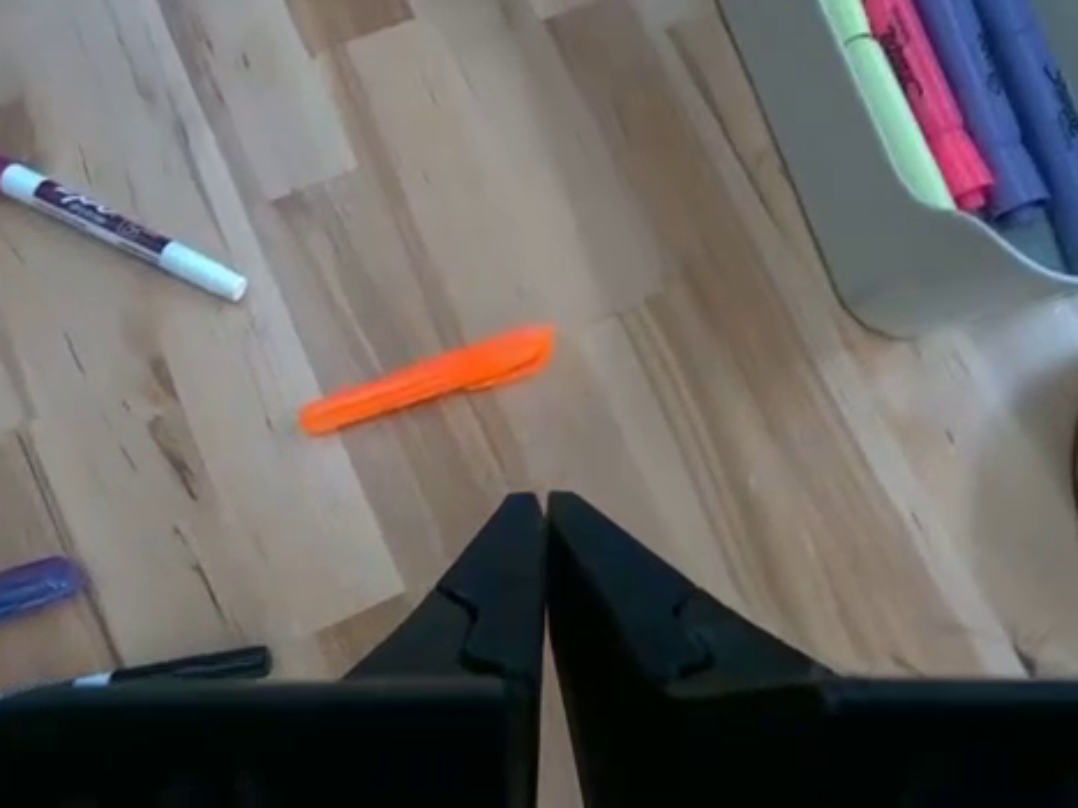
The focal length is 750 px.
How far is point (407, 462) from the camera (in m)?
0.250
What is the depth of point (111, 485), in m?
0.242
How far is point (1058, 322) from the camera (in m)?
0.277
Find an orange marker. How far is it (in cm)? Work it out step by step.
Location: (502, 358)
Edge pixels: (304, 426), (551, 343)
Apparent span = √((551 − 304)² + (426 − 343)²) = 261 px
Physical span ≈ 8.7 cm
Distance from the camera = focal length × physical span ÷ apparent span = 750 × 8.7 ÷ 261 = 25.0 cm
